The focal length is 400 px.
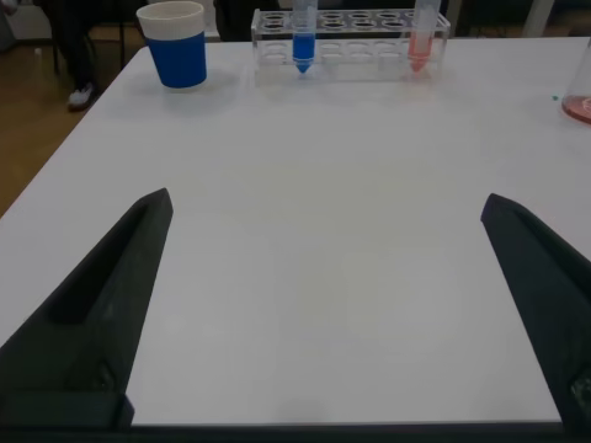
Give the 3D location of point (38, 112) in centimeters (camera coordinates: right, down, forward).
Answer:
(-131.1, -55.7, 200.2)

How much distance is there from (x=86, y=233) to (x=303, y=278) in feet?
0.592

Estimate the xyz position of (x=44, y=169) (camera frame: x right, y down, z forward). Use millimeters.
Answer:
(-244, -51, 383)

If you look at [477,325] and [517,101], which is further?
[517,101]

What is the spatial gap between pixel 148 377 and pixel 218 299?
0.210 ft

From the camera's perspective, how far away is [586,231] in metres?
0.313

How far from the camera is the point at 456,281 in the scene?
0.917 ft

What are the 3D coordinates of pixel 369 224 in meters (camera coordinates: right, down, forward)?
(0.060, 0.002, 0.322)

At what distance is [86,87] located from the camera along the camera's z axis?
2.029m

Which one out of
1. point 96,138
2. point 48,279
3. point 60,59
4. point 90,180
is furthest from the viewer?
point 60,59

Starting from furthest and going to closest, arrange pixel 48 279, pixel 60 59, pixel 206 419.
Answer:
1. pixel 60 59
2. pixel 48 279
3. pixel 206 419

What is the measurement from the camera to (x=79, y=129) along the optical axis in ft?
1.429

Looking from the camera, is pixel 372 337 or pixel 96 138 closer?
pixel 372 337

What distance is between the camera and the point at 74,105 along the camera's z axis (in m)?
1.970

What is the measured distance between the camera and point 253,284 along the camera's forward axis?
11.02 inches

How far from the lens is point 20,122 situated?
193.0 centimetres

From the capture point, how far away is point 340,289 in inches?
10.84

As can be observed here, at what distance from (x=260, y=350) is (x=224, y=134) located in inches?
10.08

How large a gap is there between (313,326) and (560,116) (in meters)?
0.392

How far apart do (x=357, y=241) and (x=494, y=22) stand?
3.354 meters

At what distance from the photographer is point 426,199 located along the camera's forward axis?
1.125ft

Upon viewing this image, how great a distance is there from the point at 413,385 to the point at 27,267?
0.281m

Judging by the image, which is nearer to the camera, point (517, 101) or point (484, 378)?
point (484, 378)
